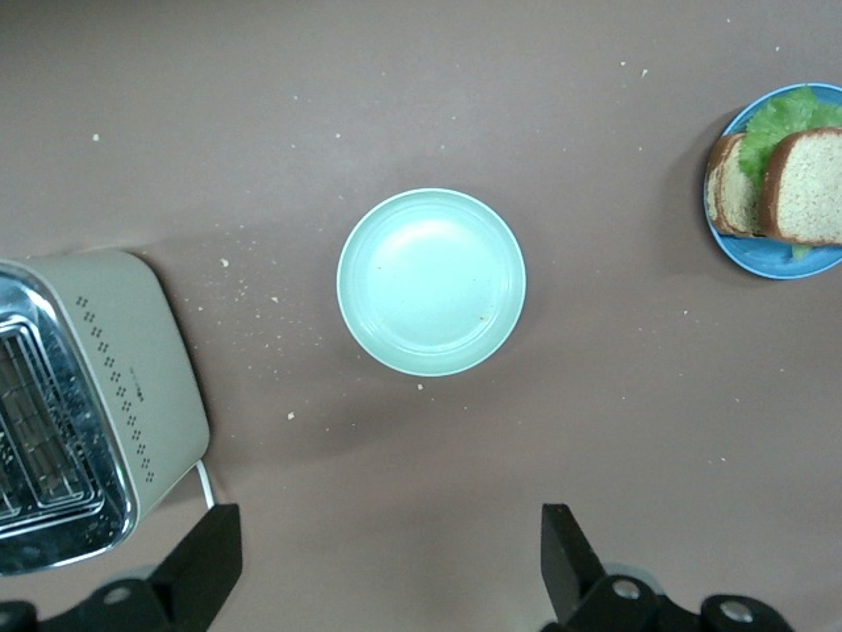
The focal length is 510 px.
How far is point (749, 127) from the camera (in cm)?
50.6
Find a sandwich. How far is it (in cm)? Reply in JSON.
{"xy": [788, 183], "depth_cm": 47.4}
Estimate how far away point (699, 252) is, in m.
0.566
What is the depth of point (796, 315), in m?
0.582
